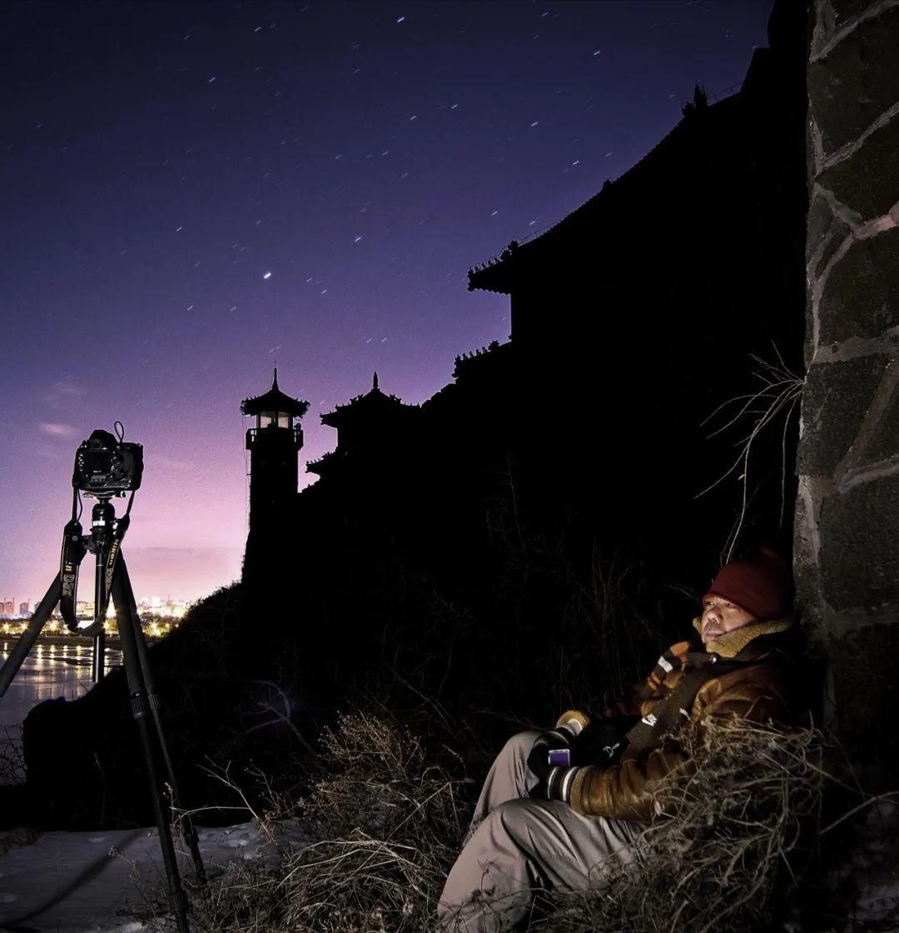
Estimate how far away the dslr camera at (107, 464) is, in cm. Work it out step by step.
Opposite edges: (73, 464), (143, 464)
Physical size ≈ 25.0 cm
Size in pixels = 143 - 73 = 70 px
Focal length ≈ 720 px
Distance = focal length · physical size / size in pixels = 720 · 25.0 / 70 = 257.1 cm
